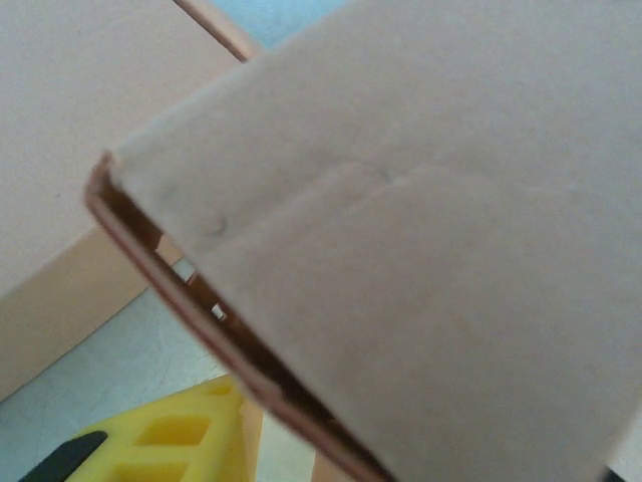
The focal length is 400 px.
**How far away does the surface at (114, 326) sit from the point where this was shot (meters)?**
0.12

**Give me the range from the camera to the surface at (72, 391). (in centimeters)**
11

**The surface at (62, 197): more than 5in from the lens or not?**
no

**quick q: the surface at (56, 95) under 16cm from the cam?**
yes

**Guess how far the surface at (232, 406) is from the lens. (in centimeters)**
7

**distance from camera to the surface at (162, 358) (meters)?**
0.12

